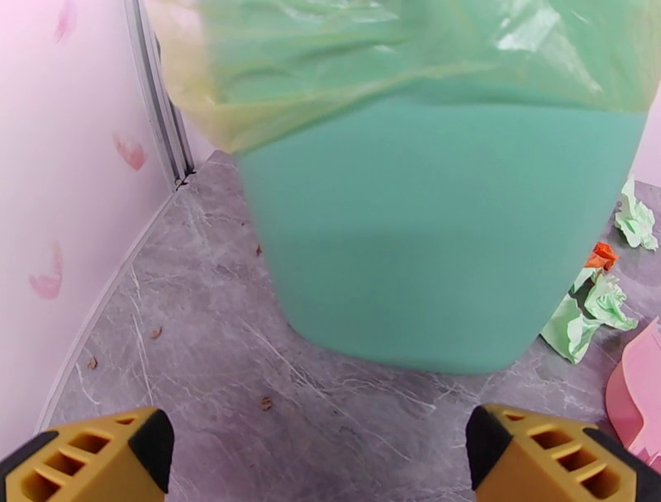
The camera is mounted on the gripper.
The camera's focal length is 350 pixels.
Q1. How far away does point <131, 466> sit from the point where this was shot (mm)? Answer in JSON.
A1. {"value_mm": 63}

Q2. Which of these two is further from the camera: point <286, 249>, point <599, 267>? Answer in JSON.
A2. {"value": "point <599, 267>"}

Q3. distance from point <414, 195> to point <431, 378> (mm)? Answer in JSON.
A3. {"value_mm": 137}

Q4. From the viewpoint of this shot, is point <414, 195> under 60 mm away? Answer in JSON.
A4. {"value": false}

